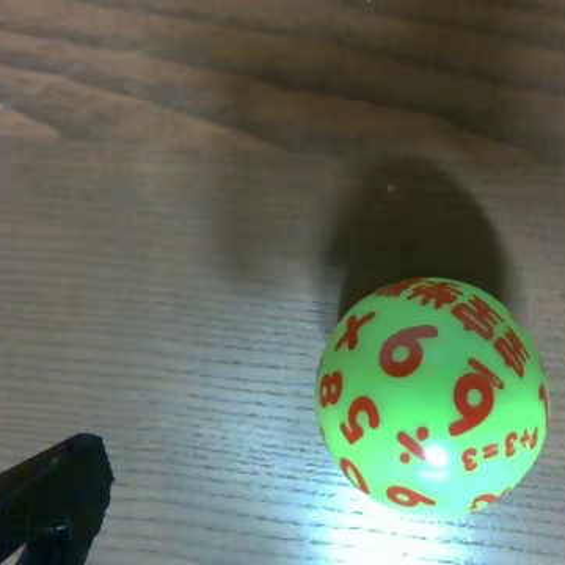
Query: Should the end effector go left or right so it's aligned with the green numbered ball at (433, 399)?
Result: right
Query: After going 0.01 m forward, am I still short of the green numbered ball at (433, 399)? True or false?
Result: True
